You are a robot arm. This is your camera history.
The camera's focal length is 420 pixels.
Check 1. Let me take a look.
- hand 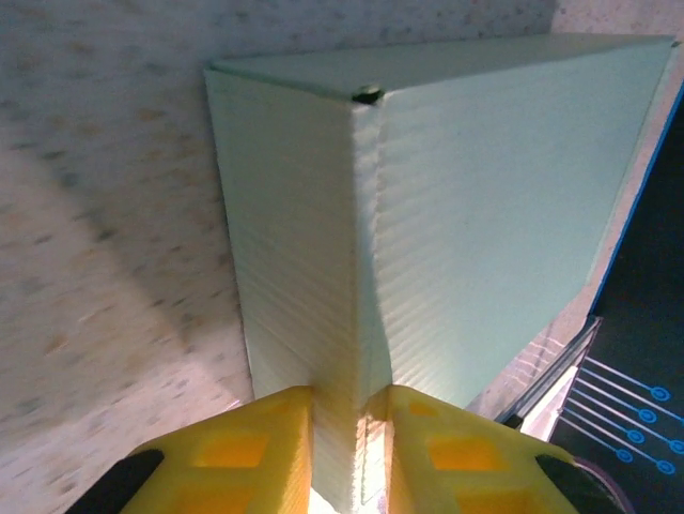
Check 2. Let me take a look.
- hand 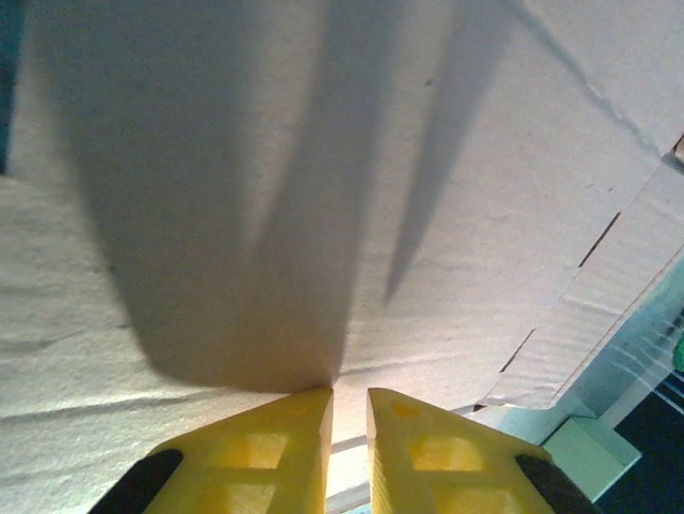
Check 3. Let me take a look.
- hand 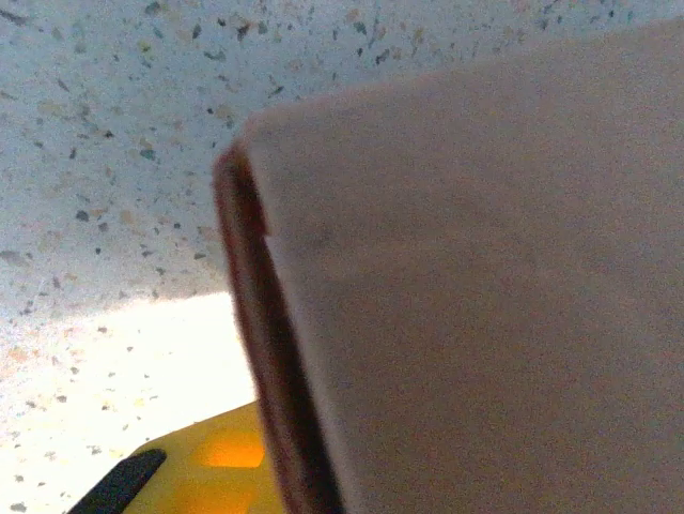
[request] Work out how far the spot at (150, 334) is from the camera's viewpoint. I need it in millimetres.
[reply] It's roughly 108 mm from the lens.
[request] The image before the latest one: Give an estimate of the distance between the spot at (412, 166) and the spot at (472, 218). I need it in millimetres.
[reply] Looks like 24 mm.
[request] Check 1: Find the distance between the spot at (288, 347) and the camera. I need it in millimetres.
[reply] It's roughly 90 mm from the lens.
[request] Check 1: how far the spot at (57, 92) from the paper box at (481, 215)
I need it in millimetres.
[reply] Approximately 78 mm.
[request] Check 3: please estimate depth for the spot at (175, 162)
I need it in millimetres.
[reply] That's 91 mm.
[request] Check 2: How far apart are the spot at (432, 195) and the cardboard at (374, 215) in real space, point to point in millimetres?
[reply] Straight line: 13 mm.
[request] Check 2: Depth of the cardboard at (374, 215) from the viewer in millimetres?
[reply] I'd say 70 mm.
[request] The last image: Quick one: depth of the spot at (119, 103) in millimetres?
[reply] I'd say 83 mm.
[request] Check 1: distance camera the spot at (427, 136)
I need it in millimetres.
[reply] Close to 65 mm.
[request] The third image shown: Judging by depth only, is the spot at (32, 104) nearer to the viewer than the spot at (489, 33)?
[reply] Yes
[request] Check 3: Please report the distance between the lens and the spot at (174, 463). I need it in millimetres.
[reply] Roughly 60 mm from the viewpoint.
